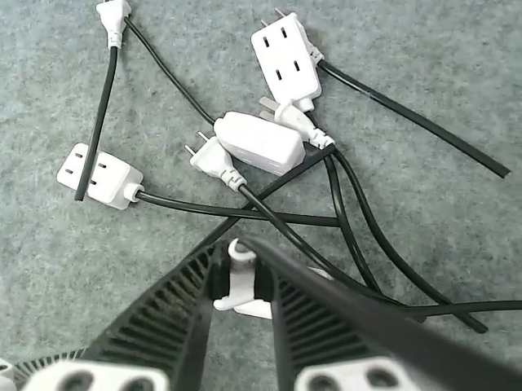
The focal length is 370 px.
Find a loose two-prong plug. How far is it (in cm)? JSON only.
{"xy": [214, 159], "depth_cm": 22.7}
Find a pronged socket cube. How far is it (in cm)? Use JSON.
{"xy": [285, 57], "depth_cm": 22.4}
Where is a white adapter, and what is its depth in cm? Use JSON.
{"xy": [257, 142], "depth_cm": 21.1}
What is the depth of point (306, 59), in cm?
22.2
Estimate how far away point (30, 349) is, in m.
0.23
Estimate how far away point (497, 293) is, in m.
0.19
